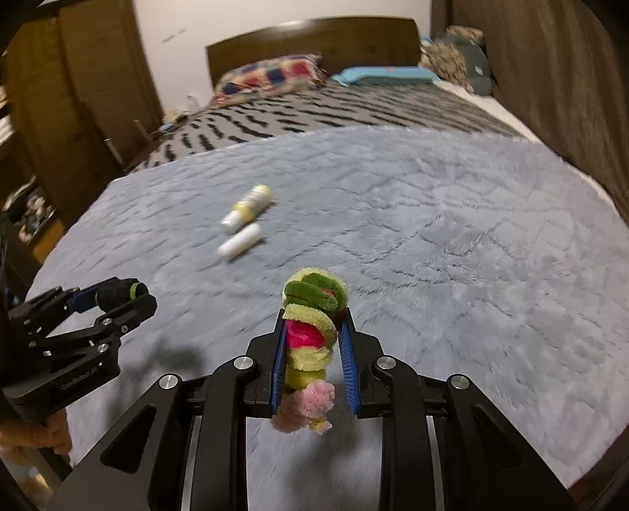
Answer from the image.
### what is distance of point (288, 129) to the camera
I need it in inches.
Maybe 24.5 in.

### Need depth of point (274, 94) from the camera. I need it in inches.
About 44.1 in.

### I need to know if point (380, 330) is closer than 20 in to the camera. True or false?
True.

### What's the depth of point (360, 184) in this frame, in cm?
Roughly 34.7 cm from the viewpoint.

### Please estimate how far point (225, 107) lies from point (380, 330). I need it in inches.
I'd say 57.3 in.

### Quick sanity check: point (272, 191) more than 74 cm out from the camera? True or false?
False.

